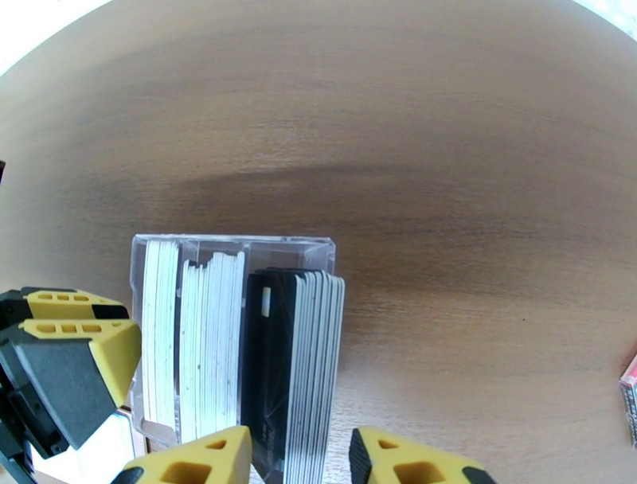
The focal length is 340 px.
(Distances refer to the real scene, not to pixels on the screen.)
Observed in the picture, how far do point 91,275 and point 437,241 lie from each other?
232 millimetres

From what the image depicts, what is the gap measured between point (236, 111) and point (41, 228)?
20.1cm

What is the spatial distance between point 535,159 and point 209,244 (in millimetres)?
194

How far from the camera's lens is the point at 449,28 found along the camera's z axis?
0.177m

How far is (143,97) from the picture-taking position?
0.204 meters

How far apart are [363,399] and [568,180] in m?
0.192

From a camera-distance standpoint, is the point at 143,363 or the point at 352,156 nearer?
the point at 143,363

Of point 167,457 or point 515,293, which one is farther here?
point 515,293

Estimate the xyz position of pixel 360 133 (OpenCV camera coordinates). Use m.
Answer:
(0.027, -0.075, 0.182)

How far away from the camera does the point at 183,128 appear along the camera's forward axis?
0.197m

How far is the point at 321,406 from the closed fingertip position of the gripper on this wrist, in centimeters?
1.7

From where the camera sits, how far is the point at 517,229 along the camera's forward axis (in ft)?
0.551

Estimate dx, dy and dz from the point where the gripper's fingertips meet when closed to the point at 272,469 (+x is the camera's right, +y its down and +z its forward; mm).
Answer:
(-17, 27, 17)

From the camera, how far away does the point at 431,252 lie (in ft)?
0.572

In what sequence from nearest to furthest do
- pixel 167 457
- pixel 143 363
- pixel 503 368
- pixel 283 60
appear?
pixel 167 457, pixel 143 363, pixel 503 368, pixel 283 60

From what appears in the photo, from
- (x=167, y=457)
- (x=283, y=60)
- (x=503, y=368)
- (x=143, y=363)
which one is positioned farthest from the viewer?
(x=283, y=60)

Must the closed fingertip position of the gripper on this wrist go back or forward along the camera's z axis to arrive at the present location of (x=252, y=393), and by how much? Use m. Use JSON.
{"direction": "forward", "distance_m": 0.028}

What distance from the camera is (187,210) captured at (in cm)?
19.4

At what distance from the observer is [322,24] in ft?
0.618

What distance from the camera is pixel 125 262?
199 mm

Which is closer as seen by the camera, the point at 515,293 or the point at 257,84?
the point at 515,293

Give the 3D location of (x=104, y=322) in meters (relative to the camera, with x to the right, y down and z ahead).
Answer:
(-0.097, 0.027, 0.132)

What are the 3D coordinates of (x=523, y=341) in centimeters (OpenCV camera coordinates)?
(12.4, 4.5, 16.4)

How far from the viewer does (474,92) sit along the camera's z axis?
0.570 ft

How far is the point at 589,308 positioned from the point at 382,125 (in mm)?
180

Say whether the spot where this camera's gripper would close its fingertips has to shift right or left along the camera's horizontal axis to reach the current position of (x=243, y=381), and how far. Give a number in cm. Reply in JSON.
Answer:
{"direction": "left", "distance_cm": 2.9}

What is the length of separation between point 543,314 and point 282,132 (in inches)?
7.56
